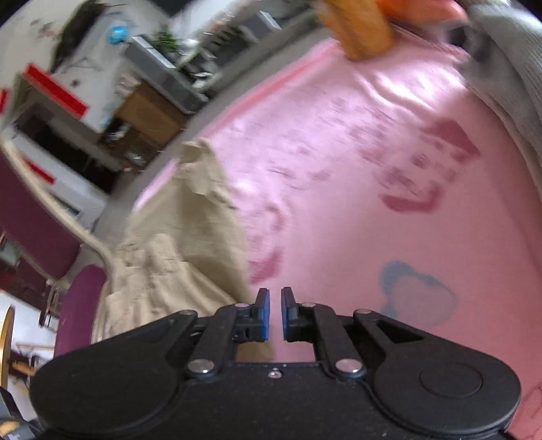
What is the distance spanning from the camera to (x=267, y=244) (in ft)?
0.75

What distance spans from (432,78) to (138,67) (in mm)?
2233

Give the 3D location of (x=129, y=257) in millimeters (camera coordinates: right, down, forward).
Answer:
(-247, 36, 372)

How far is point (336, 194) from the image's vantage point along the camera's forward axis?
0.21 meters

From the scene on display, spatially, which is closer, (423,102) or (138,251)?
(423,102)

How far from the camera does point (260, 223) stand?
9.69 inches

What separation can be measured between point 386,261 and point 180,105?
7.522 feet

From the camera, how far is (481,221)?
12.3 cm

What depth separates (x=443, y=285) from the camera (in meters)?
0.13

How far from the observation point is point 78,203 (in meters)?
2.61

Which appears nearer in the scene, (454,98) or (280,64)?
(454,98)

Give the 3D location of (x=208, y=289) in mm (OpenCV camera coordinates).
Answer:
(-60, 47, 211)

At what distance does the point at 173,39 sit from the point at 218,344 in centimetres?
233.0

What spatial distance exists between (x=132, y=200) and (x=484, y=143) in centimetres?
243.1

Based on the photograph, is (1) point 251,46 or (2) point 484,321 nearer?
(2) point 484,321

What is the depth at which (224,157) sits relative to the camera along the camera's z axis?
1.198 ft

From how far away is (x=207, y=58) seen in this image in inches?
65.59
